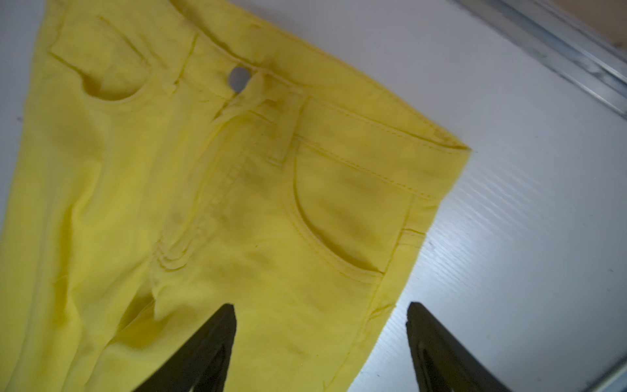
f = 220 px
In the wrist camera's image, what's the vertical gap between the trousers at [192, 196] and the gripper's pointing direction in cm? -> 1.2 up
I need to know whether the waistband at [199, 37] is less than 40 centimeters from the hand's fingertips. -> yes
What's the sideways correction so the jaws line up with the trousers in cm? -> 9.0 to the left
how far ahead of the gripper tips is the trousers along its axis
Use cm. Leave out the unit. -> 8.0
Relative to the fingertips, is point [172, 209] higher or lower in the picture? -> higher
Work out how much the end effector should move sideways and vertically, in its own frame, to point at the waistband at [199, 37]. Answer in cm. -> 8.4 to the left, then 10.8 up
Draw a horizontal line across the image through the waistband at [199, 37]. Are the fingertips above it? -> no
